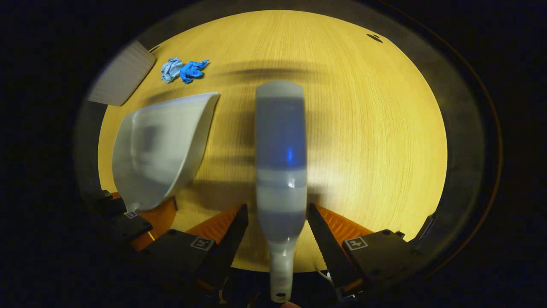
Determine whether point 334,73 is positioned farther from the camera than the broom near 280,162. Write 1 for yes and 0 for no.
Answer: 1
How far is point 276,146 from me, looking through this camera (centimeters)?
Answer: Point 276,146 sits about 10 centimeters away.
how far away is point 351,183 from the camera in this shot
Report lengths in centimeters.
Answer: The depth is 13 centimeters.
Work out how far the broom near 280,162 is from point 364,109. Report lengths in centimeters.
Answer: They're about 13 centimeters apart.
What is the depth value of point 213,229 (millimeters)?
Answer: Close to 86 millimeters.
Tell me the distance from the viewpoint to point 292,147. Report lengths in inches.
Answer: I'd estimate 4 inches.
